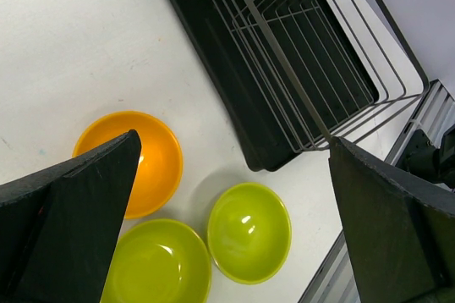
The approach-axis offset between the TCP and the round lime-green plastic bowl at pixel (x=249, y=231) is 6.0 centimetres.
In the left-right direction, the round lime-green plastic bowl at pixel (x=249, y=231) is displaced from the claw by 0.8 centimetres to the right.
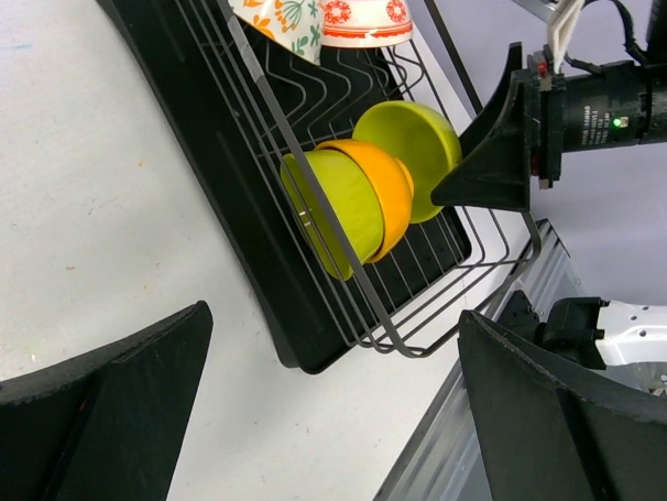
The approach-axis offset between the TCP and the lime green bowl at pixel (x=412, y=131) is 23.8 centimetres.
In the left-right direction, the cream floral bowl at pixel (x=292, y=21) is displaced from the claw by 4.3 centimetres to the left.
